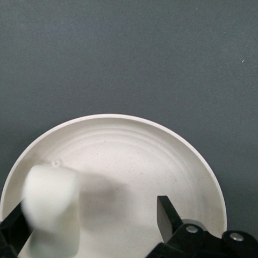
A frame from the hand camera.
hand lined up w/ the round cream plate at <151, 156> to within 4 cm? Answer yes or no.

no

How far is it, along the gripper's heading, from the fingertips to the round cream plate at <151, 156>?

3.7 cm

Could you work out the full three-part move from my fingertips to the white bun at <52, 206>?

2.8 cm to the left, 1.5 cm up, 2.7 cm back

